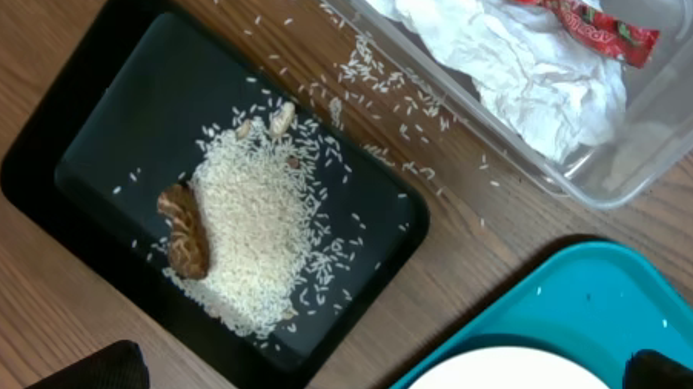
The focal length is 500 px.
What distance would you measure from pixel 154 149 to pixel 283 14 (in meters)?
0.141

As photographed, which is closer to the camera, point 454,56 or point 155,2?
point 454,56

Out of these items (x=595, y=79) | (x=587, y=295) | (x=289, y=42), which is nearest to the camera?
(x=595, y=79)

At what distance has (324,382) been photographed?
381 mm

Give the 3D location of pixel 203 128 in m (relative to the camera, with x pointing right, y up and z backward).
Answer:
(-0.105, 0.049, -0.382)

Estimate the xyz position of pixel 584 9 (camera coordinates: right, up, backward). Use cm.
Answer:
(14.2, 11.0, -28.6)

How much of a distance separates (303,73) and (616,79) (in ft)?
0.707

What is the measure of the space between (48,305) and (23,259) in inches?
1.64

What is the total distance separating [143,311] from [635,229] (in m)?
0.362

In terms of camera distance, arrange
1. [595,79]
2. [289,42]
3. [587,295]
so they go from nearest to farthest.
[595,79]
[587,295]
[289,42]

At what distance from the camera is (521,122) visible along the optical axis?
11.85 inches

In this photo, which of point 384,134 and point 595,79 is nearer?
point 595,79

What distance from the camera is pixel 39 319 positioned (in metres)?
0.419

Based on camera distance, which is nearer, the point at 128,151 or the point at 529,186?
the point at 529,186

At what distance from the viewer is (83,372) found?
0.081m

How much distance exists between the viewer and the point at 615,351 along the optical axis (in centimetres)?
34.0

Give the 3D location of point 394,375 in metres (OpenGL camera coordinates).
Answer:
(0.036, -0.136, -0.372)

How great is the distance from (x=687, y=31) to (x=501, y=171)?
15.8cm

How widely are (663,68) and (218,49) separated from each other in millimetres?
316

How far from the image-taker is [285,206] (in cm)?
37.4

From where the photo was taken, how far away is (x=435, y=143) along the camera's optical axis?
1.170ft

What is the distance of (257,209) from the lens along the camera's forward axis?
376 millimetres

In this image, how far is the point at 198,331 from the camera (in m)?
0.388
